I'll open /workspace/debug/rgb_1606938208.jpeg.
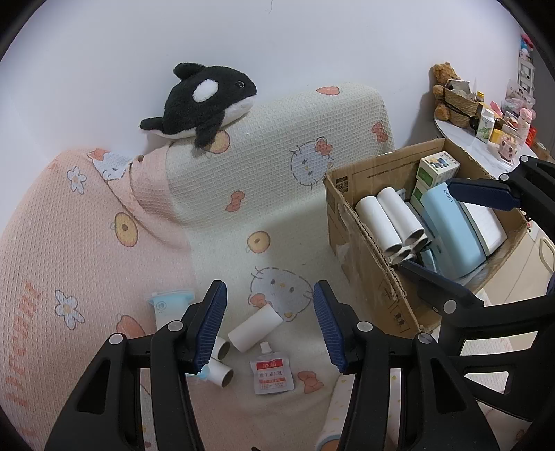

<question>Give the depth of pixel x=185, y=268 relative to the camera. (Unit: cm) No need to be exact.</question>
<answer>approximately 46 cm</answer>
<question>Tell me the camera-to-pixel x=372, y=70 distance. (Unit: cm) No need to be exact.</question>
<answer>approximately 45 cm</answer>
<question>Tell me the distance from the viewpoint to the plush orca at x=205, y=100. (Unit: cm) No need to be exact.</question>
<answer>approximately 30 cm</answer>
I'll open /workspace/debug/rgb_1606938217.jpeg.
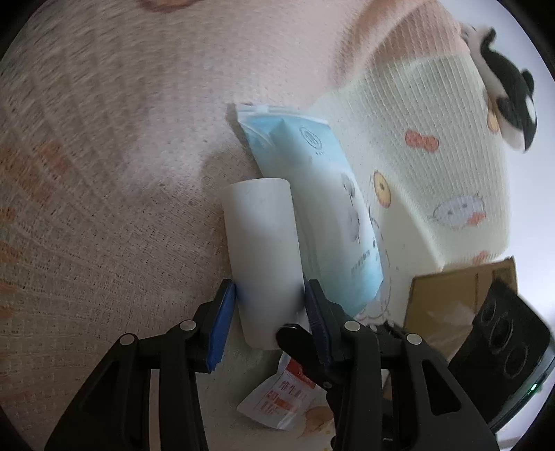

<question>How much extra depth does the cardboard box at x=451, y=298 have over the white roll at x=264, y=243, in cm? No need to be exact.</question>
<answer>approximately 11 cm</answer>
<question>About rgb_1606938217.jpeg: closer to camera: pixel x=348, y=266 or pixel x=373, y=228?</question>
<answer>pixel x=348, y=266</answer>
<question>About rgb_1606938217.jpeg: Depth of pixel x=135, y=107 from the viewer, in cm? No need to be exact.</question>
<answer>approximately 10 cm</answer>
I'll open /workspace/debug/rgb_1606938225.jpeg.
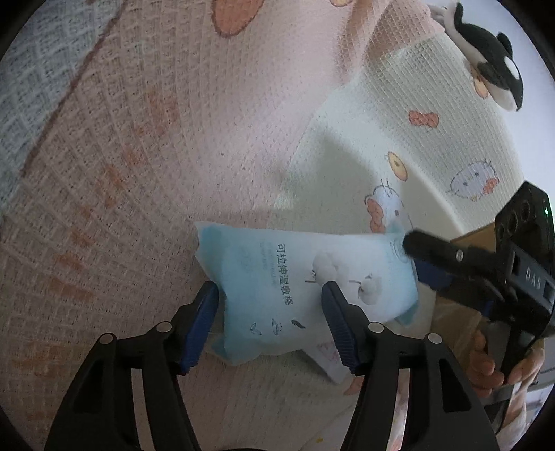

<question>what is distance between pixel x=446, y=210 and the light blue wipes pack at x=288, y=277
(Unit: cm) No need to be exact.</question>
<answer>approximately 46 cm</answer>
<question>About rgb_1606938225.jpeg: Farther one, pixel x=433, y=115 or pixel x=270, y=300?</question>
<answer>pixel x=433, y=115</answer>
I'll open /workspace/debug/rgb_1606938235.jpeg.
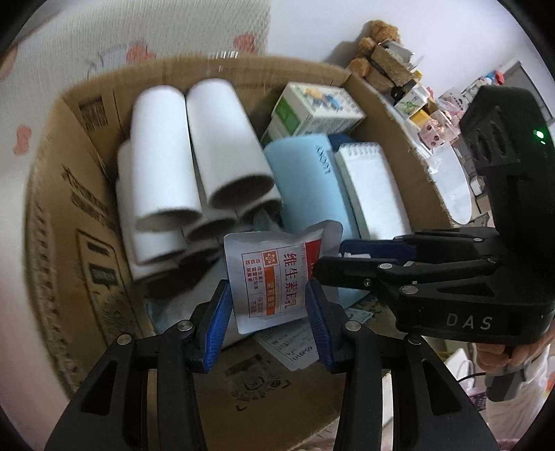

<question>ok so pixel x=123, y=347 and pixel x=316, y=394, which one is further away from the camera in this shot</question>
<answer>pixel x=316, y=394</answer>
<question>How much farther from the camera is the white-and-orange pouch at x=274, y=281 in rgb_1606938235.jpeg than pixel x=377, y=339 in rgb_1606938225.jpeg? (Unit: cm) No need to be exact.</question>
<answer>6 cm</answer>
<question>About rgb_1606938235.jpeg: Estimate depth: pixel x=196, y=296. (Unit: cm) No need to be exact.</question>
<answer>approximately 18 cm</answer>
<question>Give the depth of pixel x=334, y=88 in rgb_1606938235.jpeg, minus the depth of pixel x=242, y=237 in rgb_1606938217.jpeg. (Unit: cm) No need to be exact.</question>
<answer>8 cm</answer>
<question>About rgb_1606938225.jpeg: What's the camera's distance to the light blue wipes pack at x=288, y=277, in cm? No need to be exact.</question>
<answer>approximately 12 cm</answer>
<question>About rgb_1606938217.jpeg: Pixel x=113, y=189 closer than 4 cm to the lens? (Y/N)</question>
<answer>N</answer>
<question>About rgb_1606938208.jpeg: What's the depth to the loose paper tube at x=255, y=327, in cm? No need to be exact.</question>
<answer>approximately 35 cm</answer>
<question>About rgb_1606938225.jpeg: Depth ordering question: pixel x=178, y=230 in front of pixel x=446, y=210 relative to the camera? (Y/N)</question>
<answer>Y</answer>
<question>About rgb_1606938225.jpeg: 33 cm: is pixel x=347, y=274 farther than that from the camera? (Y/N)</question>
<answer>N</answer>
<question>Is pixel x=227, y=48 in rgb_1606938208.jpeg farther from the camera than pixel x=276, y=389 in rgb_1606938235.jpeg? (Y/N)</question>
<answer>Y</answer>
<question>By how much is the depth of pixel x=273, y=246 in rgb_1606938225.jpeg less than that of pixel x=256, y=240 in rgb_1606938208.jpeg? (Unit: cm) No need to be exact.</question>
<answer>37 cm</answer>
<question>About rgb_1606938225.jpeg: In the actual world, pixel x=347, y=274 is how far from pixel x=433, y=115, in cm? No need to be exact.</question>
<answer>approximately 34 cm</answer>
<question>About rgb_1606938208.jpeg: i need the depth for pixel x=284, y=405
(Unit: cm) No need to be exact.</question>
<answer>approximately 27 cm</answer>
